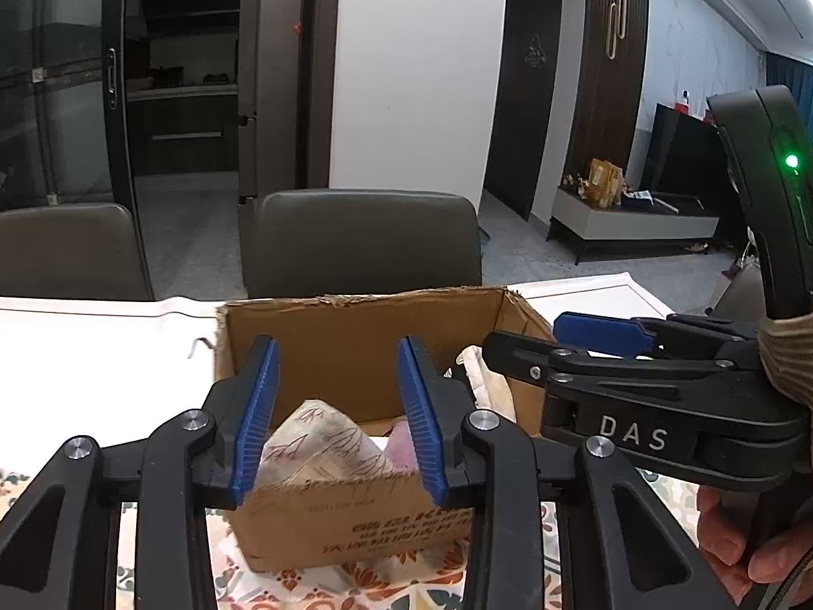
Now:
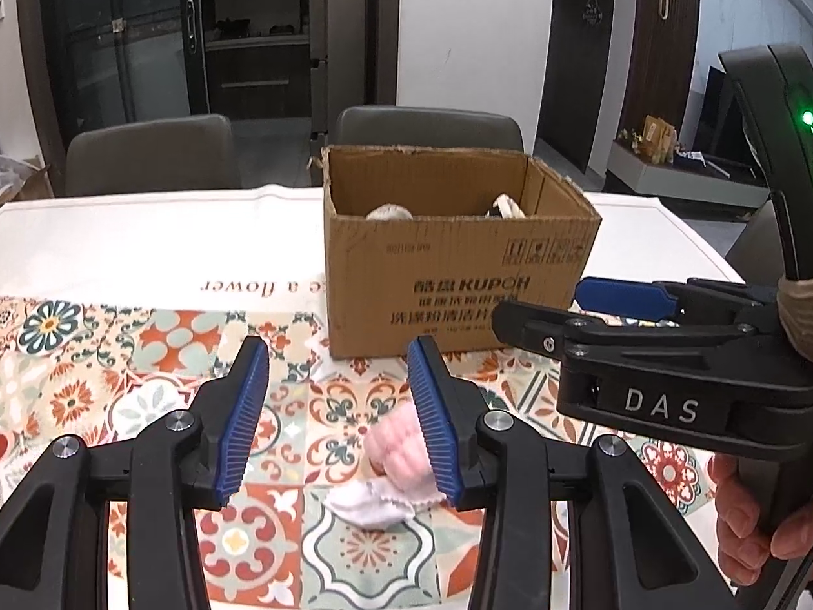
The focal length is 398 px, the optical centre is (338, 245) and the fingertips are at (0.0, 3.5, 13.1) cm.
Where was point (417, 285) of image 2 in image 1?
[356, 527]
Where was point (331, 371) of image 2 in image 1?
[255, 587]
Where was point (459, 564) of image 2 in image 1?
out of view
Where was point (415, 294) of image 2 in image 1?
[355, 532]
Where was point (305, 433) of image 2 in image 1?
out of view
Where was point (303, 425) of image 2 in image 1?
out of view
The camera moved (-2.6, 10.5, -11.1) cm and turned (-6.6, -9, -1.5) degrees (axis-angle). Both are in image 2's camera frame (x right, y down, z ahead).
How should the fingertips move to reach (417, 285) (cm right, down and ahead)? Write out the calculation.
Same point in image 1: (356, 527)
Lens distortion: too large to triangulate
Depth by eye ≈ 30.6 cm
Right of the camera = (x - centre x) × depth / focal length = (417 - 338) × 30.6 / 398 = 6.1 cm
Down from the camera = (y - centre y) × depth / focal length = (285 - 245) × 30.6 / 398 = 3.1 cm
Offset = (right, down, depth) - fingertips = (6.1, 3.1, 30.6) - (0.0, 3.5, 13.1) = (6.1, -0.4, 17.5) cm
If I closed now, would that point be between the fingertips? no
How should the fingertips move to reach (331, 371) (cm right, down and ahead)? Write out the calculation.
Same point in image 1: (255, 587)
Lens distortion: too large to triangulate
Depth by eye ≈ 34.7 cm
Right of the camera ≈ -0.6 cm
Down from the camera ≈ 11.4 cm
Offset = (right, down, depth) - fingertips = (-0.6, 11.4, 34.7) - (0.0, 3.5, 13.1) = (-0.6, 7.9, 21.6) cm
If I closed now, would that point be between the fingertips? no
